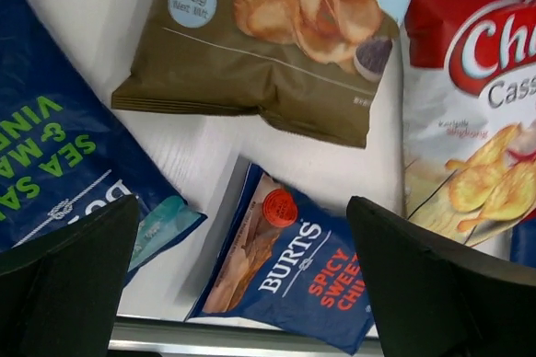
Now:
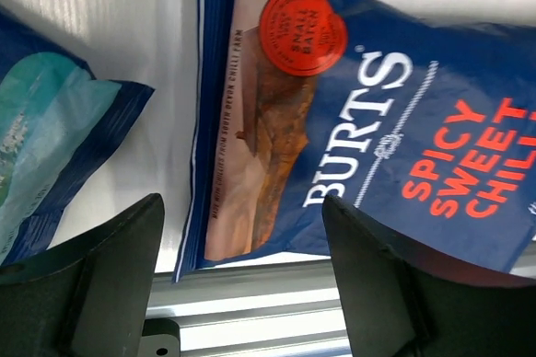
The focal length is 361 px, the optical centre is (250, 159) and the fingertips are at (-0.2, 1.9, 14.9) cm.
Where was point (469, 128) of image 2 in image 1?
[341, 262]
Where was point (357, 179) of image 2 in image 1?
[288, 279]
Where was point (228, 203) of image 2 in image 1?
[226, 280]
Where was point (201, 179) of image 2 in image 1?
[218, 265]
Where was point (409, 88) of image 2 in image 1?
[319, 240]
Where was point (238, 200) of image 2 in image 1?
[231, 279]
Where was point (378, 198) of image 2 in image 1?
[296, 291]
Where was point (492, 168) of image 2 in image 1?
[350, 283]
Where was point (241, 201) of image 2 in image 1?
[232, 280]
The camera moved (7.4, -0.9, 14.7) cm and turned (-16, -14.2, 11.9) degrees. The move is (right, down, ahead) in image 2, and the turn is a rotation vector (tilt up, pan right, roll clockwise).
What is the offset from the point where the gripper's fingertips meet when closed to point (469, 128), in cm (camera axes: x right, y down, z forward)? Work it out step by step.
Match in image 1: (341, 262)
Lens distortion: small
With the camera's turn undone = (341, 262) rotated by (16, 14.2, -11.9) degrees = (450, 132)
Disparity in x = 450 - 469 = -19 px
Pixels from centre = 450 - 250 = 200 px
Depth = (focal length * move right - pixels from centre * move ahead) / disparity = (361 * 7.4 - 200 * 14.7) / (-19) = (2671.4 - 2940) / (-19) = -268.6 / (-19) = 14.1 cm
Right of the camera = (x - centre x) * depth / focal length = (469 - 250) * 14.1 / 361 = 8.6 cm
Down from the camera = (y - centre y) * depth / focal length = (128 - 159) * 14.1 / 361 = -1.2 cm
From the fingertips = (right, down, depth) - fingertips = (8.6, -1.2, 14.1) - (-0.2, 1.9, 14.9) = (8.8, -3.1, -0.8) cm
Between the fingers? no
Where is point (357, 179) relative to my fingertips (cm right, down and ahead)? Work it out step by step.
Match in image 1: (288, 279)
Lens distortion: small
With the camera's turn undone = (288, 279) rotated by (16, 14.2, -11.9) degrees = (393, 159)
Disparity in x = 393 - 357 = 36 px
Pixels from centre = 393 - 250 = 143 px
Depth = (focal length * move right - pixels from centre * move ahead) / disparity = (361 * 7.4 - 143 * 14.7) / 36 = (2671.4 - 2102.1) / 36 = 569.3 / 36 = 15.8 cm
Right of the camera = (x - centre x) * depth / focal length = (357 - 250) * 15.8 / 361 = 4.7 cm
Down from the camera = (y - centre y) * depth / focal length = (179 - 159) * 15.8 / 361 = 0.9 cm
From the fingertips = (right, down, depth) - fingertips = (4.7, 0.9, 15.8) - (-0.2, 1.9, 14.9) = (4.9, -1.0, 0.9) cm
Between the fingers? maybe
